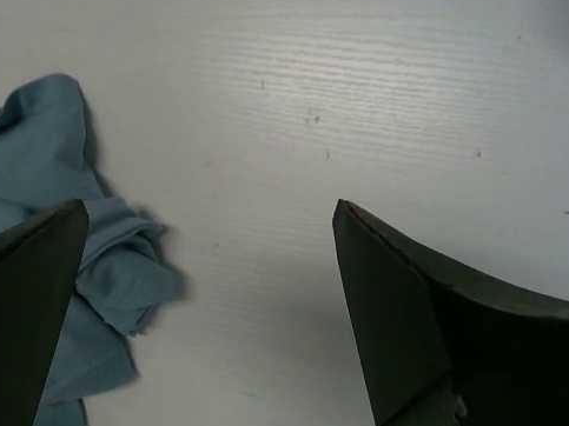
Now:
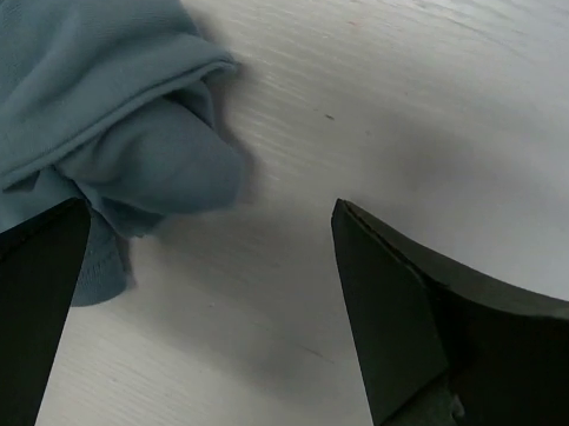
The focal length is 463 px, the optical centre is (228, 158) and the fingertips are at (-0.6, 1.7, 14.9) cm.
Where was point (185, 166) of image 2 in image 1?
[136, 279]
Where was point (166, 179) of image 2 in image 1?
[128, 288]
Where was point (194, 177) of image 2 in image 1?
[143, 284]
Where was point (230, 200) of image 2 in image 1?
[170, 295]
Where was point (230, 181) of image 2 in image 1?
[165, 284]
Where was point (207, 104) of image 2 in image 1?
[148, 248]
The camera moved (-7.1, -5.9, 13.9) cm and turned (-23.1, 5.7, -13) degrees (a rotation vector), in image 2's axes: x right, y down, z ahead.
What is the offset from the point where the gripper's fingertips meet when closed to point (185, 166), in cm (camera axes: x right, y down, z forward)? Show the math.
Same point in image 1: (136, 279)
Lens distortion: small
With the camera's turn undone = (136, 279) rotated by (23.1, -5.7, 13) degrees = (84, 62)
Parallax in y = 62 - 166 = -104 px
Pixels from centre = 62 - 158 = -96 px
Depth = (focal length · move down - pixels from centre · move ahead) / parallax = (463 · (-5.9) - (-96) · 13.9) / (-104) = (-2731.7 - (-1334.4)) / (-104) = -1397.3 / (-104) = 13.4 cm
Right of the camera = (x - centre x) · depth / focal length = (185 - 228) · 13.4 / 463 = -1.2 cm
Down from the camera = (y - centre y) · depth / focal length = (166 - 158) · 13.4 / 463 = 0.2 cm
Offset = (right, down, depth) - fingertips = (-1.2, 0.2, 13.4) - (-0.6, 1.7, 14.9) = (-0.6, -1.5, -1.5) cm
Between the fingers? no
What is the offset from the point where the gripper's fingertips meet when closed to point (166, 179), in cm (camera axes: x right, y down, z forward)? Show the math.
Same point in image 1: (128, 288)
Lens distortion: small
With the camera's turn undone = (128, 288) rotated by (23.1, -5.7, 13) degrees = (75, 69)
Parallax in y = 69 - 179 = -110 px
Pixels from centre = 69 - 158 = -89 px
Depth = (focal length · move down - pixels from centre · move ahead) / parallax = (463 · (-5.9) - (-89) · 13.9) / (-110) = (-2731.7 - (-1237.1)) / (-110) = -1494.6 / (-110) = 13.6 cm
Right of the camera = (x - centre x) · depth / focal length = (166 - 228) · 13.6 / 463 = -1.8 cm
Down from the camera = (y - centre y) · depth / focal length = (179 - 158) · 13.6 / 463 = 0.6 cm
Offset = (right, down, depth) - fingertips = (-1.8, 0.6, 13.6) - (-0.6, 1.7, 14.9) = (-1.2, -1.1, -1.3) cm
Between the fingers? maybe
